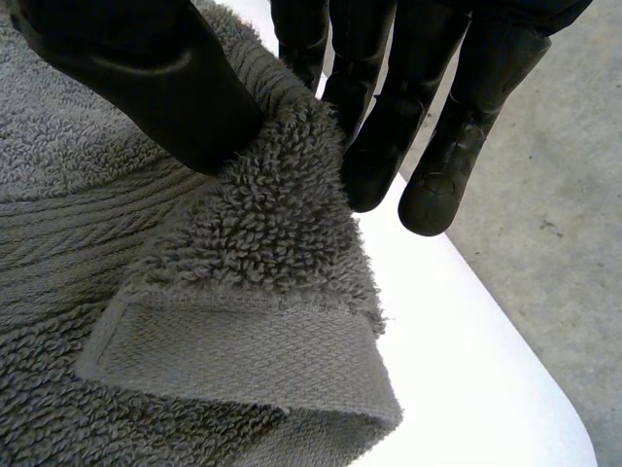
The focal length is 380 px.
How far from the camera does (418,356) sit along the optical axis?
0.276 meters

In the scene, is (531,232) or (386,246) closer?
(386,246)

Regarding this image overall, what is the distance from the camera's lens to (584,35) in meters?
0.415

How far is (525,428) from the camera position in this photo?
335 mm

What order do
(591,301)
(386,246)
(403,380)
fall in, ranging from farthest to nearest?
(591,301)
(386,246)
(403,380)

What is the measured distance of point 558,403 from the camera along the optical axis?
0.449m

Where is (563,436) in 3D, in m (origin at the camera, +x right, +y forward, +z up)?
(0.270, 0.400, -0.217)

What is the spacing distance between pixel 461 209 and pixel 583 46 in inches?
8.74

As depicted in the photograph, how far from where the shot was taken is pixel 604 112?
0.419 metres

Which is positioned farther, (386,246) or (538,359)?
(538,359)

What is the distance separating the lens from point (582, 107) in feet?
1.403

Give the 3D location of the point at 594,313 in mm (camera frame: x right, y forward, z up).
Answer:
(348, 460, -101)

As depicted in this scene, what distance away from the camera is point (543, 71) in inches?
17.28

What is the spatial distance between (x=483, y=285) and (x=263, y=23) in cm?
45.3

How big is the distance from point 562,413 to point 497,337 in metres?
0.126

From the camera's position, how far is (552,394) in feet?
1.484

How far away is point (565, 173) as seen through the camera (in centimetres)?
44.8

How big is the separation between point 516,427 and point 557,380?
0.227 m

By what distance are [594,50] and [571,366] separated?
37.7 cm

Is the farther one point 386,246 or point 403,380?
point 386,246

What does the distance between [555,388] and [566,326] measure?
7.9cm

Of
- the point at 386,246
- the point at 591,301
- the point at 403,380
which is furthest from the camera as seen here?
the point at 591,301

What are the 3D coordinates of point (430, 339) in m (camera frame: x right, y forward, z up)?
(0.097, 0.304, -0.087)
